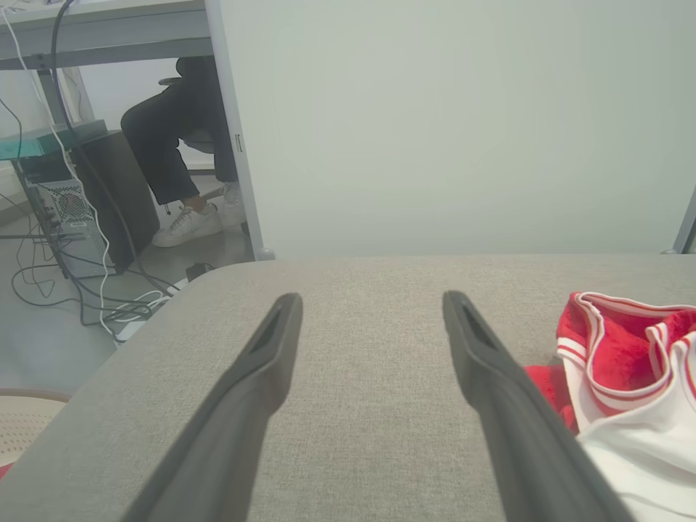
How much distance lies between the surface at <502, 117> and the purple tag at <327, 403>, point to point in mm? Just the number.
Not in frame.
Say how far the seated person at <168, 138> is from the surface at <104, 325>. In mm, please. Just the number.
823
